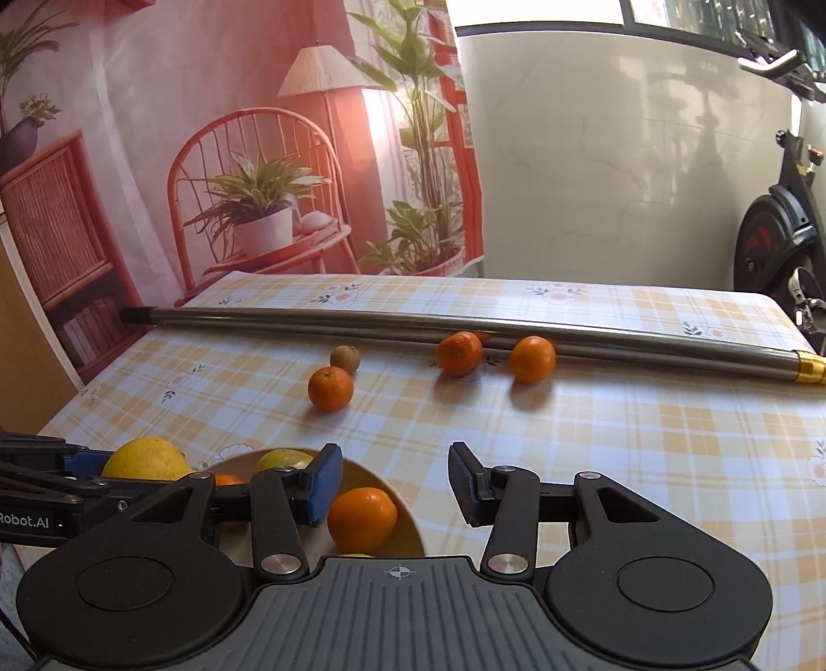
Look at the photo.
- Which direction, right or left, in the image should the tangerine at (460, 352) be carried to place it onto the greenish-yellow fruit at (144, 457)?
Options: right | left
- left
- Which side of the greenish-yellow fruit at (144, 457) would you tap to send it toward the middle of the picture, right or left?
Options: left | right
- left
